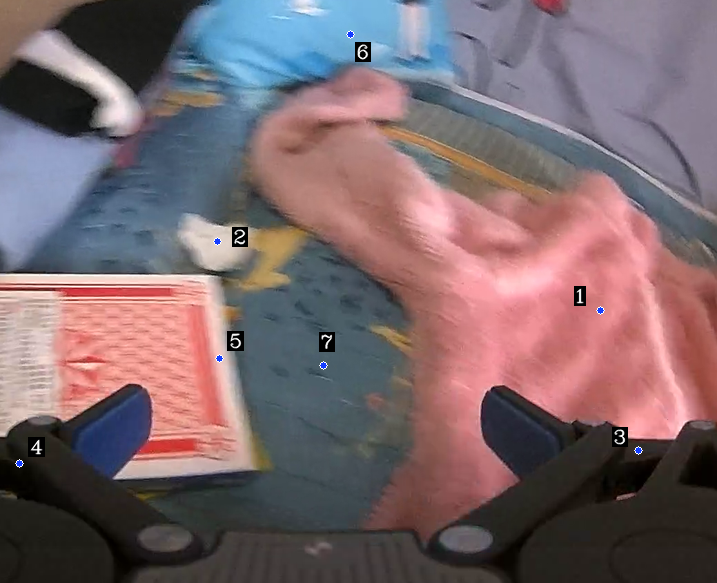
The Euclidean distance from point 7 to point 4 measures 22.8cm.
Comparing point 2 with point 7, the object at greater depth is point 2.
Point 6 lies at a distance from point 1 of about 35.9cm.
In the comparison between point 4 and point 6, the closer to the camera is point 4.
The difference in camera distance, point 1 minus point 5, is 9.4cm.
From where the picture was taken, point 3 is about 8.4cm away.
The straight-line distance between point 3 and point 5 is 21.7cm.
